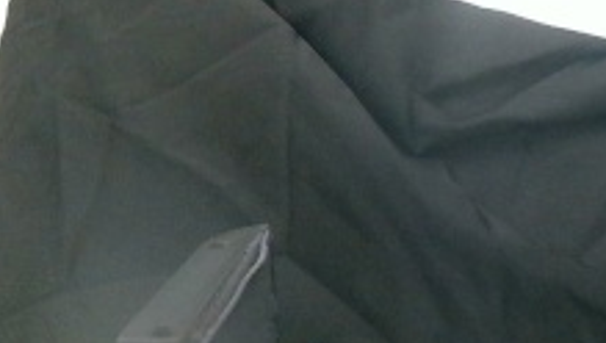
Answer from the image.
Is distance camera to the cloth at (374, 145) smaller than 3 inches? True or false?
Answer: false
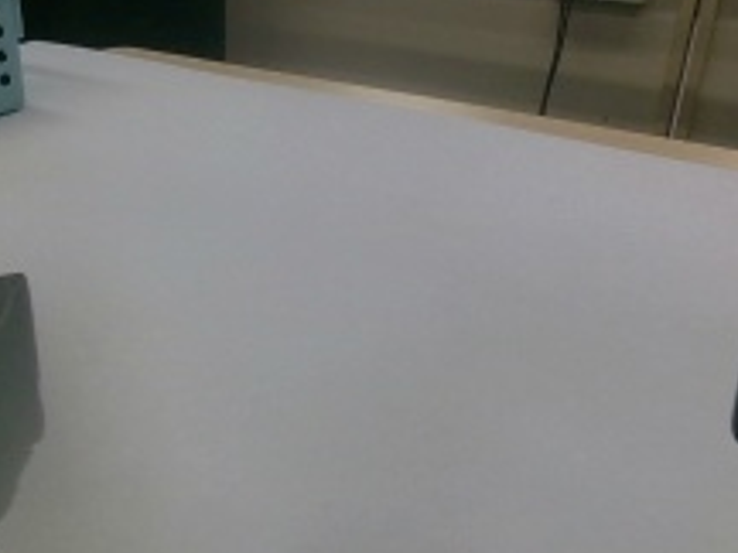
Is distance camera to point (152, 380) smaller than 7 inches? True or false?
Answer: false
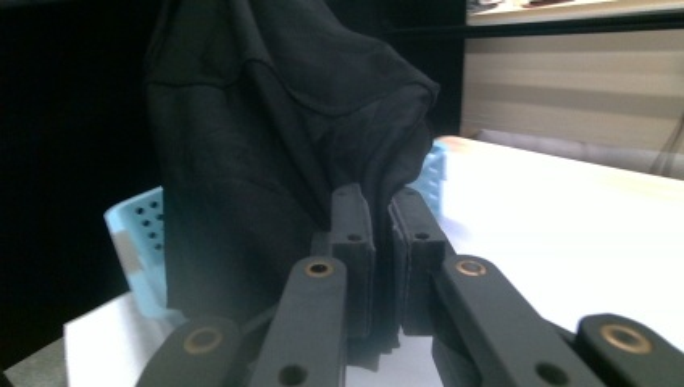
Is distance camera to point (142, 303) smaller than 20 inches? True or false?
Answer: true
